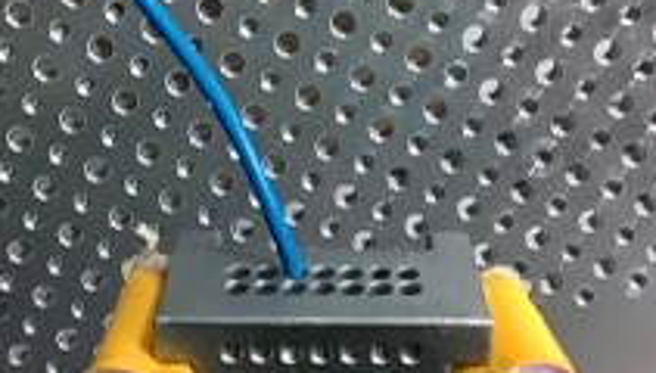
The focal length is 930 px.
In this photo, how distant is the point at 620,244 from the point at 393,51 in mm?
113

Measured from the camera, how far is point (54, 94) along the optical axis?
32.0 cm

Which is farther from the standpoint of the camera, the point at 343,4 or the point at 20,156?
the point at 20,156

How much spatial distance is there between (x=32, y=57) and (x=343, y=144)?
11.0 cm

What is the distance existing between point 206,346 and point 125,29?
0.21m

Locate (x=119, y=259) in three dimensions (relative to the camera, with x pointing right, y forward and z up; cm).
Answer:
(-7.7, 34.6, -2.7)

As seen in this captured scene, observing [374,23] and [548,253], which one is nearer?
[374,23]

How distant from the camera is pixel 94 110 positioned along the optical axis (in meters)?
0.32

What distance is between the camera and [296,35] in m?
0.32

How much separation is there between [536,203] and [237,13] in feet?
0.41

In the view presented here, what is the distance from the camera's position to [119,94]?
325 millimetres

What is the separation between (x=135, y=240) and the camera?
0.34 metres

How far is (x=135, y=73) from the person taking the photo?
1.044 feet

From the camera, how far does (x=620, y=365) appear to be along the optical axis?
1.210 feet

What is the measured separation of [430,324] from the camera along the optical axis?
0.12 metres

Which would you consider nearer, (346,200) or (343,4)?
(343,4)

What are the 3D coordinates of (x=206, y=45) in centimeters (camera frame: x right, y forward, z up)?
(-4.1, 31.4, 4.8)
